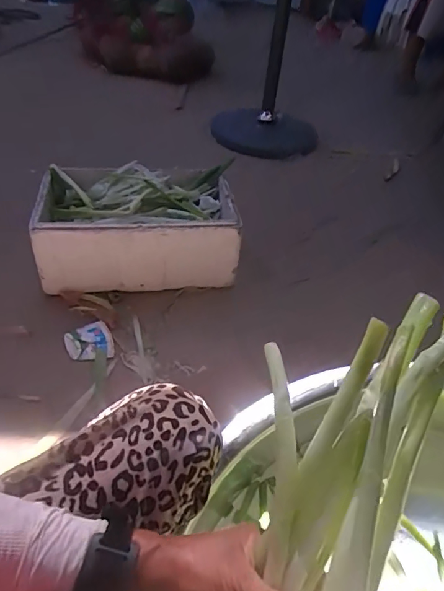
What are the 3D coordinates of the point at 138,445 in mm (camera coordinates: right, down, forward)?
(-72, 129, 385)

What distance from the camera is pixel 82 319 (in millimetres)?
1036

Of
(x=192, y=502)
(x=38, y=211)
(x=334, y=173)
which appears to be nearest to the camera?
(x=192, y=502)

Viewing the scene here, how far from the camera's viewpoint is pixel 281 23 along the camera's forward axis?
2.437 meters

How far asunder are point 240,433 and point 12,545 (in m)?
0.304

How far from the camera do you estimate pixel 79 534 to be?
0.325 metres

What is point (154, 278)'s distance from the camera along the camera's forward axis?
44.19 inches

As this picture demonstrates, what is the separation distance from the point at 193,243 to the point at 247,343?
0.280 meters

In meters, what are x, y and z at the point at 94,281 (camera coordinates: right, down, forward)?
(-0.312, -0.034, 1.090)

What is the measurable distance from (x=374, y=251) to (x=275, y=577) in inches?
49.18

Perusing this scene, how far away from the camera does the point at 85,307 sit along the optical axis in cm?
104.8

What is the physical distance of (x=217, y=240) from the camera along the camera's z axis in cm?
107.4

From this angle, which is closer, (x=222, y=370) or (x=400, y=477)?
(x=400, y=477)

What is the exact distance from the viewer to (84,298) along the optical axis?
1.075 m

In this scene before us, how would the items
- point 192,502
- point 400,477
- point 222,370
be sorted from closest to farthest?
point 400,477, point 192,502, point 222,370

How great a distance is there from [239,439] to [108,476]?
219mm

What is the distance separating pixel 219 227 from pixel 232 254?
0.077m

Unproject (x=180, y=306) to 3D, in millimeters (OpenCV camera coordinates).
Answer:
(-106, 28, 1142)

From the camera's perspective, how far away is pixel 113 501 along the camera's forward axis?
367mm

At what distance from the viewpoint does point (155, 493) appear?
1.247 ft

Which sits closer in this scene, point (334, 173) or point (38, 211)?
point (38, 211)

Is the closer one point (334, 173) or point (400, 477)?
point (400, 477)

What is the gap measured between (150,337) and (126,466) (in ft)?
1.948
